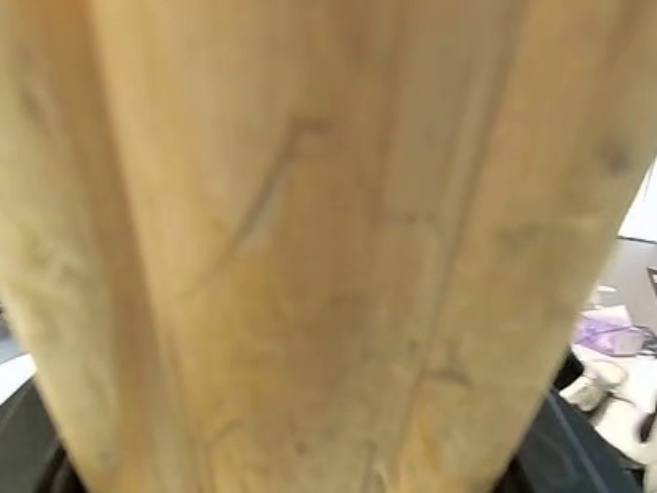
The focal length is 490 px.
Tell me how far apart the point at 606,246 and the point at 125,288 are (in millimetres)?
58

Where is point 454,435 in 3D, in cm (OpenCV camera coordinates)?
(1.6, 2.4, 6.4)

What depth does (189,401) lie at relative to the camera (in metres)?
0.060

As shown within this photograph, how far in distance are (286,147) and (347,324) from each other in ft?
0.070

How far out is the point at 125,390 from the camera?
6.0 centimetres

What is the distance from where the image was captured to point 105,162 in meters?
0.053

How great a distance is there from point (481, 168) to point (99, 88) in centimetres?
4.2

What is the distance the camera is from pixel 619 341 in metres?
1.106

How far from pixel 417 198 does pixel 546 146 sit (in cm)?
1.5

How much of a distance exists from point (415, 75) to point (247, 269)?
28 millimetres

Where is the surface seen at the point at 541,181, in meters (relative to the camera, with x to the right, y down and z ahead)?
(0.024, -0.007, 0.056)

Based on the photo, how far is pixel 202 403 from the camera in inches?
2.38

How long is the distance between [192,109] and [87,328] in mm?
30

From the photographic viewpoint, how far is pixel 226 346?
0.058 metres

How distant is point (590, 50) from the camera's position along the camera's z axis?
0.177 feet

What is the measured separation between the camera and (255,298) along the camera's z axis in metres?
0.056

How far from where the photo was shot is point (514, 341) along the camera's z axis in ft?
0.200

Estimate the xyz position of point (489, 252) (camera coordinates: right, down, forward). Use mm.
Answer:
(18, 1, 57)
